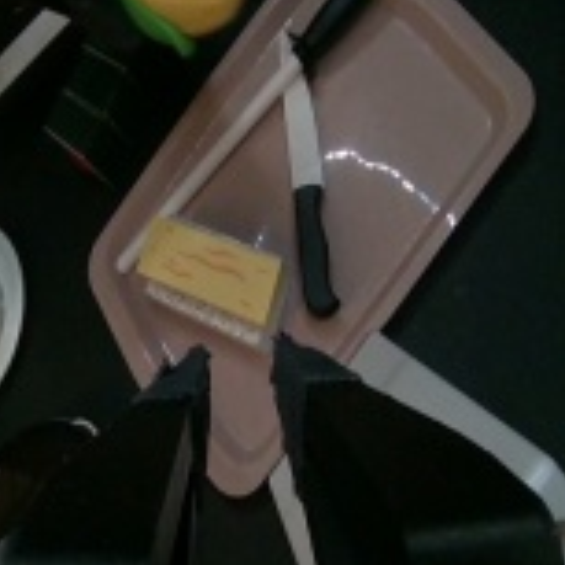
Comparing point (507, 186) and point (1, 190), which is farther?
point (1, 190)

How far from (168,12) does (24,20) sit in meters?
0.198

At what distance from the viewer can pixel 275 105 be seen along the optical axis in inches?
13.94

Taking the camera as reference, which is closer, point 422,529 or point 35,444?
point 422,529

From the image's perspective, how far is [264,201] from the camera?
0.344 m

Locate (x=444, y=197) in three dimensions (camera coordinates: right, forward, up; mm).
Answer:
(83, 314, 33)

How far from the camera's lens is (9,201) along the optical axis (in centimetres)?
40.3

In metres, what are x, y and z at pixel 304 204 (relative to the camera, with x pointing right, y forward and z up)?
(0.011, 0.319, 0.031)

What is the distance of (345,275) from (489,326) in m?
0.073

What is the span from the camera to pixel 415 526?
0.189ft

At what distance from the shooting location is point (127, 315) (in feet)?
1.130

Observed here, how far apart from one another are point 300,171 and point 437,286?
8.6cm

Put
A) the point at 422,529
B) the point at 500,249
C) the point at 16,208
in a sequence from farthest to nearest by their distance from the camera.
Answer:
the point at 16,208 > the point at 500,249 > the point at 422,529

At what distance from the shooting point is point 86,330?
36.0cm

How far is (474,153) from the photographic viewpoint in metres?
0.316

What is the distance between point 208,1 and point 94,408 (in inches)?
7.52

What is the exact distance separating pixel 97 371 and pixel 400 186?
0.197 m

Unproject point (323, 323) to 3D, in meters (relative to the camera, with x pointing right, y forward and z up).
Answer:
(0.021, 0.315, -0.016)

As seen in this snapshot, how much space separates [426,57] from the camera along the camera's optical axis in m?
0.335

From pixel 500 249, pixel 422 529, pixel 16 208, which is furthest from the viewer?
pixel 16 208

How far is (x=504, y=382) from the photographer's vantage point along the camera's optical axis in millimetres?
290

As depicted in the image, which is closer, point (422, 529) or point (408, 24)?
point (422, 529)

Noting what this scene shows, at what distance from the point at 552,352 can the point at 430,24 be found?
147 millimetres
